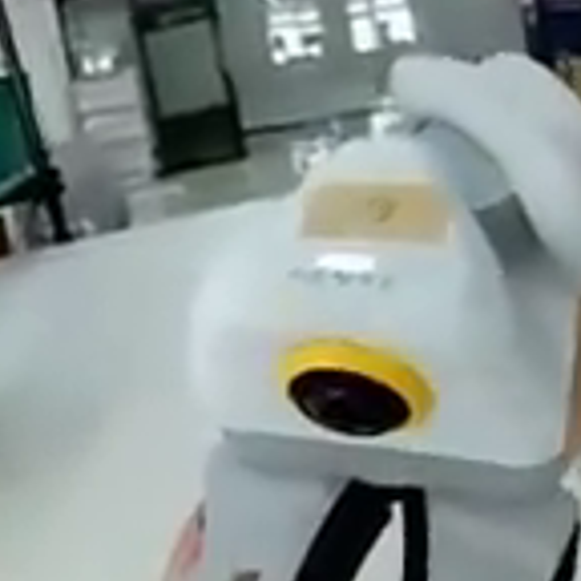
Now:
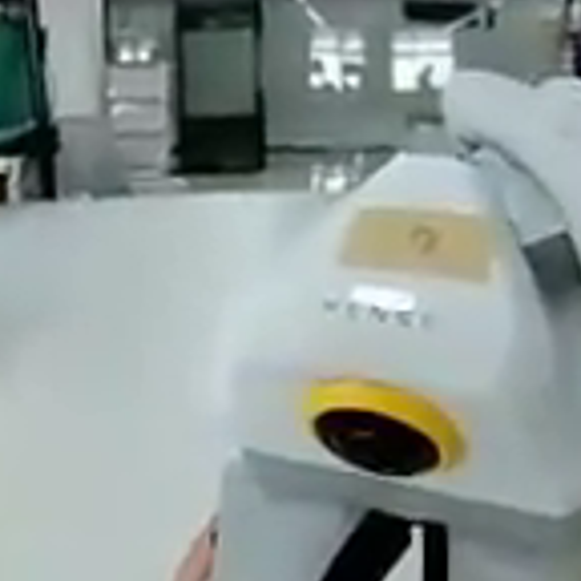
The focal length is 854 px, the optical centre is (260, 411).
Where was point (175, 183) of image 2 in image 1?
[168, 191]
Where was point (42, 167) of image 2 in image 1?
[50, 211]
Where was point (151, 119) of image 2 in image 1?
[127, 126]
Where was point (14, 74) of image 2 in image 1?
[6, 127]
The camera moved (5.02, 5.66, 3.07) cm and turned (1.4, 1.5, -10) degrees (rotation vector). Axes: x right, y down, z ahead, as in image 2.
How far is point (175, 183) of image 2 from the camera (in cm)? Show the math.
Same point in image 1: (168, 191)
Lens distortion: too large to triangulate
Estimated depth ≈ 521.5 cm
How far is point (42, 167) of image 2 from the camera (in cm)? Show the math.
Same point in image 1: (50, 211)
Lens distortion: too large to triangulate
Estimated depth ≈ 186.3 cm
